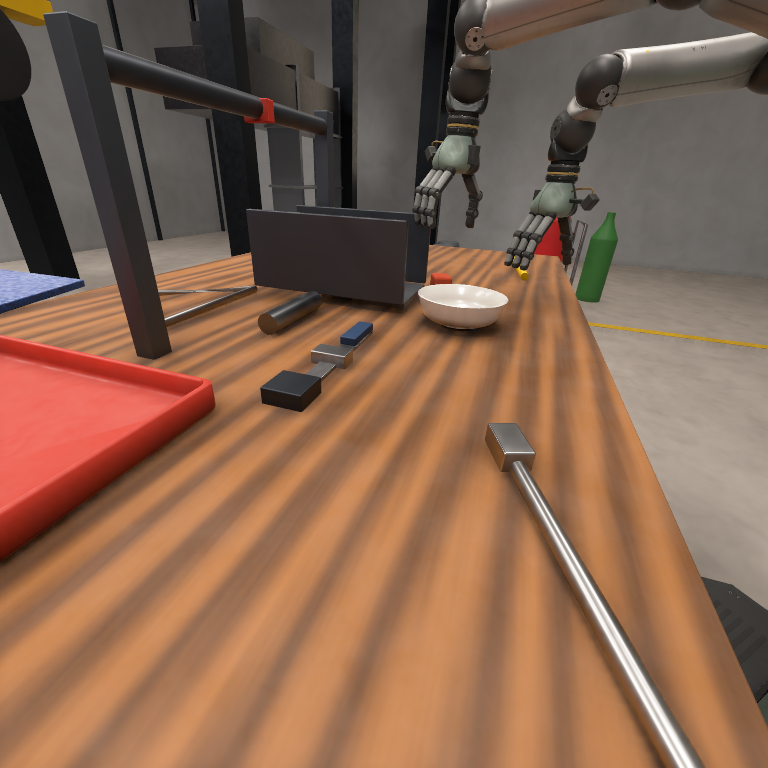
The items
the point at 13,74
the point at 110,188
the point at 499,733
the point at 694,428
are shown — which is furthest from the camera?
the point at 13,74

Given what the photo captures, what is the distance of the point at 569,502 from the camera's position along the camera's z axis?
32.4 centimetres

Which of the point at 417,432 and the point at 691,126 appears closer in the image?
the point at 417,432

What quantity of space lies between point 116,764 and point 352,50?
6.794 metres

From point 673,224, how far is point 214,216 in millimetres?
8236

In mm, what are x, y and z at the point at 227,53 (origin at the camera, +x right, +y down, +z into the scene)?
(-1315, -2778, 3262)

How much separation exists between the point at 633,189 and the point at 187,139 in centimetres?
758.3

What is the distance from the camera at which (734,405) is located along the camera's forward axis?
2.298 metres

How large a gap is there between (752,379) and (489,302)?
9.810 feet

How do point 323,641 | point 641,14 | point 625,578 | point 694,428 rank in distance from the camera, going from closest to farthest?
point 323,641 < point 625,578 < point 694,428 < point 641,14

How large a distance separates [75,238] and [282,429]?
6964 millimetres

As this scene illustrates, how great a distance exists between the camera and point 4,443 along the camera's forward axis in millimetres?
348

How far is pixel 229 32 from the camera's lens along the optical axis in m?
3.189

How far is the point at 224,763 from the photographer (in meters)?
0.172

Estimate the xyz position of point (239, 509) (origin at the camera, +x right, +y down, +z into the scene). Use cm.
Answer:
(-11.2, 9.8, 30.2)

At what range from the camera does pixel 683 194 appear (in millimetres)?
5884

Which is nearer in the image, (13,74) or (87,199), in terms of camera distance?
(13,74)

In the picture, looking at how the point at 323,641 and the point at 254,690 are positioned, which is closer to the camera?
the point at 254,690

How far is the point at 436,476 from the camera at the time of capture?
1.133ft

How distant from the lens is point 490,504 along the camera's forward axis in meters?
0.318

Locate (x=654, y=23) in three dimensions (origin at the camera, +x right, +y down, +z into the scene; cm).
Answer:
(363.7, -484.8, 521.8)

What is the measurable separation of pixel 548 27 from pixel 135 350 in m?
0.768

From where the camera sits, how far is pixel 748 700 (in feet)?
0.662
